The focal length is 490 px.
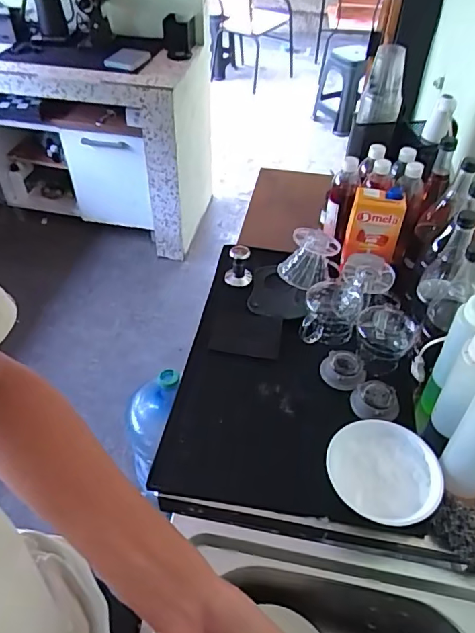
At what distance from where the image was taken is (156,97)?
6.366 feet

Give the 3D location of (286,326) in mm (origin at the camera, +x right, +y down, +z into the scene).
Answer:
(96, 19, 969)

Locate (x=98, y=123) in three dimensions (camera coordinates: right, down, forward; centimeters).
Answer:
(-61.1, -84.5, 217.0)

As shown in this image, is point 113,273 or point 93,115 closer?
point 93,115

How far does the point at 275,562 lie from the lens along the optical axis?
0.696 m

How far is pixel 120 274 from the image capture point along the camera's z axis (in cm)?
241.1

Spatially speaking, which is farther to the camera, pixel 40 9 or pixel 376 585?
pixel 40 9

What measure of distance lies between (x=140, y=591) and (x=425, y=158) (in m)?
1.000

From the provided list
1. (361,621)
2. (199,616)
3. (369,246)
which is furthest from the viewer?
(369,246)

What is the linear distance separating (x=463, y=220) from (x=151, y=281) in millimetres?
1793

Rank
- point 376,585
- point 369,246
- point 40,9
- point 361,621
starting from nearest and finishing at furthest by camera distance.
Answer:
point 376,585, point 361,621, point 369,246, point 40,9

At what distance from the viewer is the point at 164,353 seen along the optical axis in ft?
6.670

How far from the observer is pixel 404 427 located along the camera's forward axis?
74.1cm

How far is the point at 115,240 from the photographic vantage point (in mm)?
2568

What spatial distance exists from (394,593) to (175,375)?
30.57 inches

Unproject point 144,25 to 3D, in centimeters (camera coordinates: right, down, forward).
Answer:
(-42.3, -132.0, 223.6)

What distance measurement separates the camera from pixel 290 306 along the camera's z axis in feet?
3.253

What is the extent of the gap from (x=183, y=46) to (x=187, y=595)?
7.477 ft

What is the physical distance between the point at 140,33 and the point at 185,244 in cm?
98.9

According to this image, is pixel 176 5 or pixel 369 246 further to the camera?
pixel 176 5

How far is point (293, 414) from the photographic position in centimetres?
84.9

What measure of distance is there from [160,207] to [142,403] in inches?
47.69

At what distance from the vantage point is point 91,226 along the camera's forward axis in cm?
260.4
